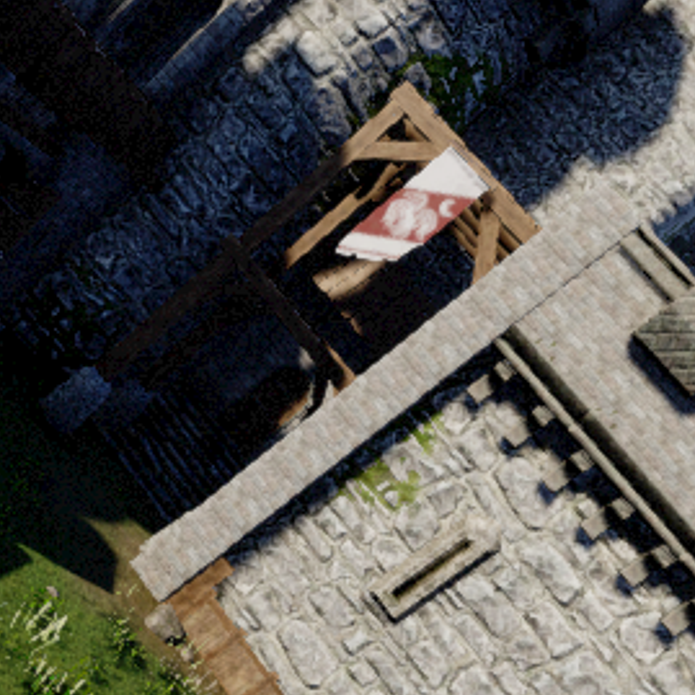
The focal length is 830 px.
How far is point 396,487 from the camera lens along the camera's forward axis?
1541 centimetres

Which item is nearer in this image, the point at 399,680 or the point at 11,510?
the point at 11,510

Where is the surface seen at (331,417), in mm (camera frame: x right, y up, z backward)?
(-376, -1333, -15216)

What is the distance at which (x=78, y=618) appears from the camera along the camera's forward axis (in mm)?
12144

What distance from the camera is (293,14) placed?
62.4 ft

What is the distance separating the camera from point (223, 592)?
1551 centimetres

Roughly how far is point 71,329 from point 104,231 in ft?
7.99

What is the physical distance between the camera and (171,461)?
2012 cm

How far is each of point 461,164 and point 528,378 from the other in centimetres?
427

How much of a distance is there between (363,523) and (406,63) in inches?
404

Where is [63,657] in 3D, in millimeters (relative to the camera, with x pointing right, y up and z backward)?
(-4113, -4489, -11008)

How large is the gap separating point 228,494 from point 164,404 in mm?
6467

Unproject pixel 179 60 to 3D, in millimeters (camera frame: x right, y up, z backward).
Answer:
(-3807, 6151, -18583)

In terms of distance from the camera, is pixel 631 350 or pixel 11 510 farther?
pixel 631 350

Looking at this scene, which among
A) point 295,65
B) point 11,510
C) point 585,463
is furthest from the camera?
point 295,65

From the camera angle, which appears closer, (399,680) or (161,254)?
(399,680)

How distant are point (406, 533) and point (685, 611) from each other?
4668 millimetres

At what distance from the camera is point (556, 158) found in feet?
72.1

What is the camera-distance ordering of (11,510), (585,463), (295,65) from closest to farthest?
(11,510), (585,463), (295,65)

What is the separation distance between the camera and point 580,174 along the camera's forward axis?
21.9 m

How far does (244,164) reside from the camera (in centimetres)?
1902

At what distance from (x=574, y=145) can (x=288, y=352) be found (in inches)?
333

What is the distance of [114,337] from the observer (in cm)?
1967
